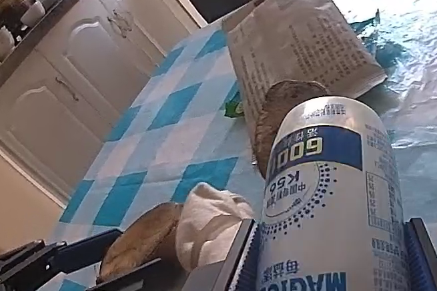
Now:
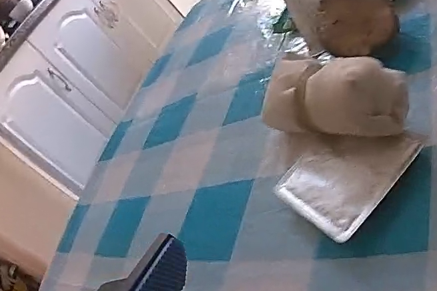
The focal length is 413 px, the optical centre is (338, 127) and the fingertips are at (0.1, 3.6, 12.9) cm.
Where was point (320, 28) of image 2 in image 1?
[258, 136]
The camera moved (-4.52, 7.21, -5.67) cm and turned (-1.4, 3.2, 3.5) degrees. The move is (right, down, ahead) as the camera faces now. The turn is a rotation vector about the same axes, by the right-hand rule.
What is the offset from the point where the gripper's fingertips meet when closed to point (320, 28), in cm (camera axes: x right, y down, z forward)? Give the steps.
Match in image 1: (258, 136)
Lens distortion: small
Without the rotation = (258, 136) rotated by (1.4, -3.2, -3.5) degrees = (234, 132)
Disparity in y = 132 − 28 = 104 px
Pixels from centre = 132 − 127 = 5 px
Depth = (focal length × move down − pixels from centre × move ahead) / disparity = (413 × 7.21 − 5 × (-5.67)) / 104 = (2977.73 − (-28.35)) / 104 = 3006.08 / 104 = 28.9 cm
Right of the camera ≈ -1.3 cm
Down from the camera ≈ -7.1 cm
Offset = (right, down, depth) − fingertips = (-1.3, -7.1, 28.9) − (0.1, 3.6, 12.9) = (-1.4, -10.7, 16.0) cm
Between the fingers? no
